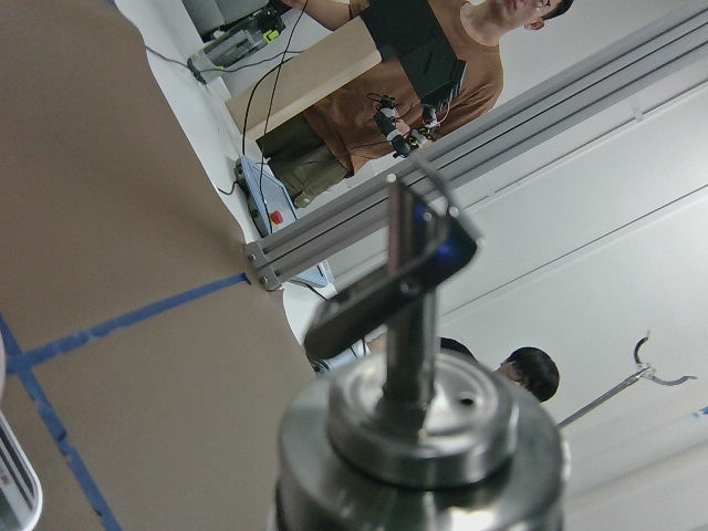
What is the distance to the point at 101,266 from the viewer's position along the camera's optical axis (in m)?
0.404

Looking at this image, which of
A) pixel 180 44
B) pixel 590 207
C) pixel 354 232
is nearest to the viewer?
pixel 354 232

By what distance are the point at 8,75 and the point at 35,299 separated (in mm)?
206

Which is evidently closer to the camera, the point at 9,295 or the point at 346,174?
the point at 9,295

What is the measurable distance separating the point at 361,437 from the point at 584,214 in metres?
2.565

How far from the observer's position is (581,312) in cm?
250.1

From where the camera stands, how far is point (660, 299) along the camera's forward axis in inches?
96.15

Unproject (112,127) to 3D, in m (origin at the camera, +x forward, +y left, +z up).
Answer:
(0.522, 0.248, 0.139)

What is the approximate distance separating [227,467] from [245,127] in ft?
3.110

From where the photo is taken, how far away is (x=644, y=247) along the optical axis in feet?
7.970

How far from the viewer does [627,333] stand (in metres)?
2.480

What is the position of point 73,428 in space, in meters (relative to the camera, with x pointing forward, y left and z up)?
(0.309, 0.170, -0.100)

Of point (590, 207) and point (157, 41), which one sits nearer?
point (157, 41)

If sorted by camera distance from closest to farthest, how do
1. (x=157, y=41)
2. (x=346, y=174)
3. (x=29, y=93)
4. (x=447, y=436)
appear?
(x=447, y=436) → (x=29, y=93) → (x=157, y=41) → (x=346, y=174)

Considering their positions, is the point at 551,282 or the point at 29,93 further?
the point at 551,282

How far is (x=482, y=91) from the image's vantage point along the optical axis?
1741 millimetres

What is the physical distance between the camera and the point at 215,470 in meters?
0.408

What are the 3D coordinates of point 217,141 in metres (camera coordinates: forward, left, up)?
(1.108, 0.298, 0.266)

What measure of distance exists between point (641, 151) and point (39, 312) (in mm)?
2640

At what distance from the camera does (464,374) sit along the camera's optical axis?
17.2 cm

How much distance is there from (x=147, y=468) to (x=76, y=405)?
0.066 meters

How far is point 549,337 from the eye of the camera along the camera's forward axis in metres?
2.537

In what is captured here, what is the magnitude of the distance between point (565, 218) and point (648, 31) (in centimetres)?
203.9
